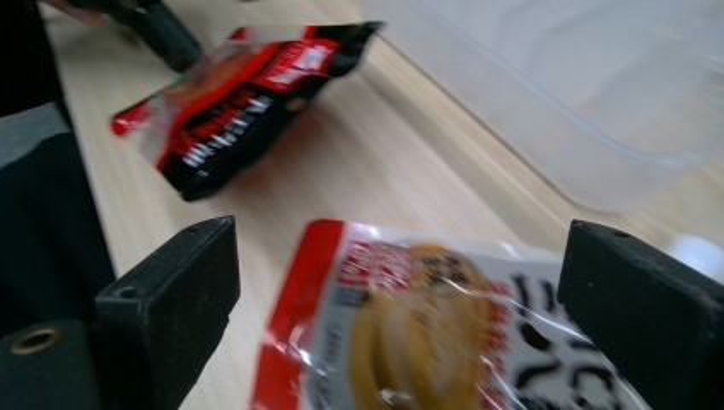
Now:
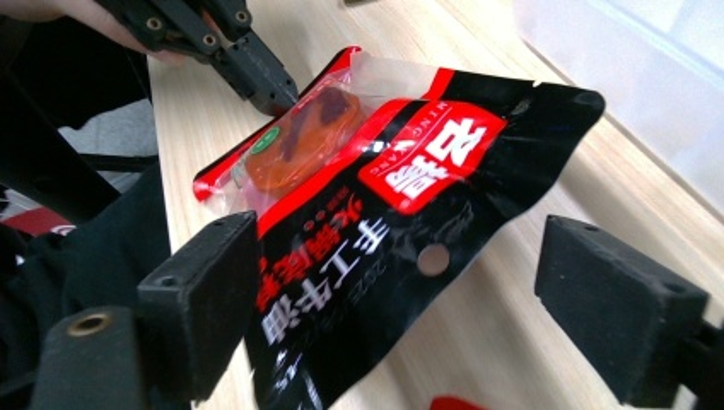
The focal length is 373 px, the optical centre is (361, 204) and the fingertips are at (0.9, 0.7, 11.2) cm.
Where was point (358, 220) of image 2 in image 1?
[252, 100]
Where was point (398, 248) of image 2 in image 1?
[279, 106]
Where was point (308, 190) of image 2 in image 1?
[215, 95]
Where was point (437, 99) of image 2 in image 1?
[301, 39]
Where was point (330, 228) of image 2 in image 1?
[230, 108]
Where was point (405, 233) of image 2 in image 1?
[283, 99]
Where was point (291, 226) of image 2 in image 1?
[202, 114]
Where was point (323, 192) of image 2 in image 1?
[226, 93]
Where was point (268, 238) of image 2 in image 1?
[187, 123]
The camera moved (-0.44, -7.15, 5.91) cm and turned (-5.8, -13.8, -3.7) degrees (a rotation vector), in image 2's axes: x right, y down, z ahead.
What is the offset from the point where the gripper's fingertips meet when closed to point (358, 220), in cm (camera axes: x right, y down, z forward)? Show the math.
Match in image 1: (252, 100)
Lens distortion: small
Without the rotation = (252, 100) rotated by (5.8, 13.8, 3.7) degrees = (351, 59)
Parallax in y = 59 - 220 = -161 px
Pixels from centre = 59 - 204 = -145 px
Depth = (focal length * move down - pixels from centre * move ahead) / parallax = (373 * (-7.15) - (-145) * 5.91) / (-161) = (-2666.95 - (-856.95)) / (-161) = -1810 / (-161) = 11.2 cm
Right of the camera = (x - centre x) * depth / focal length = (358 - 361) * 11.2 / 373 = -0.1 cm
Down from the camera = (y - centre y) * depth / focal length = (220 - 204) * 11.2 / 373 = 0.5 cm
Offset = (right, down, depth) - fingertips = (-0.1, 0.5, 11.2) - (0.9, 0.7, 11.2) = (-1.0, -0.2, 0.0) cm
Between the fingers? yes
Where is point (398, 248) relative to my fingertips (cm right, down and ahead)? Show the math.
Match in image 1: (279, 106)
Lens distortion: small
Without the rotation = (279, 106) rotated by (5.8, 13.8, 3.7) degrees = (377, 65)
Parallax in y = 65 - 248 = -183 px
Pixels from centre = 65 - 204 = -139 px
Depth = (focal length * move down - pixels from centre * move ahead) / parallax = (373 * (-7.15) - (-139) * 5.91) / (-183) = (-2666.95 - (-821.49)) / (-183) = -1845.46 / (-183) = 10.1 cm
Right of the camera = (x - centre x) * depth / focal length = (398 - 361) * 10.1 / 373 = 1.0 cm
Down from the camera = (y - centre y) * depth / focal length = (248 - 204) * 10.1 / 373 = 1.2 cm
Offset = (right, down, depth) - fingertips = (1.0, 1.2, 10.1) - (0.9, 0.7, 11.2) = (0.1, 0.5, -1.1) cm
Between the fingers? yes
